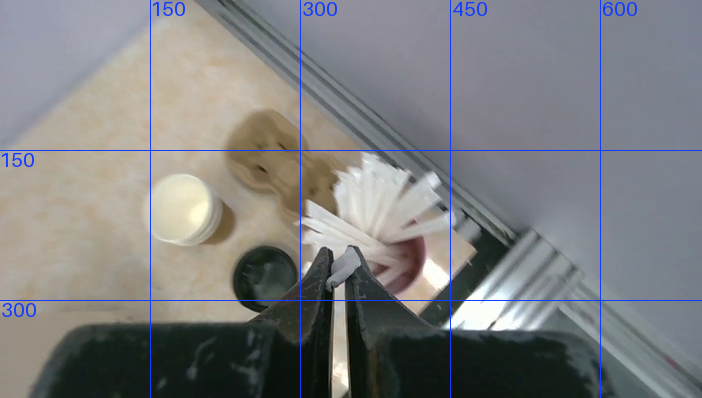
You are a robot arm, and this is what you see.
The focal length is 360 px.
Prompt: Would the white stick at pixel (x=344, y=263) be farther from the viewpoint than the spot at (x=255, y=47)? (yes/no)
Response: No

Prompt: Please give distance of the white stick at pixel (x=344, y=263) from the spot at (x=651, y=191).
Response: About 30.2 cm

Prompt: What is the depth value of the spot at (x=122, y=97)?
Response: About 63.7 cm

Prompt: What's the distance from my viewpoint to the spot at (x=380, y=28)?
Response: About 41.1 cm

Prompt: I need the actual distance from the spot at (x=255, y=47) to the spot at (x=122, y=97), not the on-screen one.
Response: About 25.4 cm

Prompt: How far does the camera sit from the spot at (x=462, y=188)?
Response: About 56.8 cm

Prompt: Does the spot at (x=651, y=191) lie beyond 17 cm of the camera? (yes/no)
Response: Yes

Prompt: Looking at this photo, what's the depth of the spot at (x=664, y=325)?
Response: About 43.5 cm

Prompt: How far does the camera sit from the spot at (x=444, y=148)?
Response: About 51.6 cm

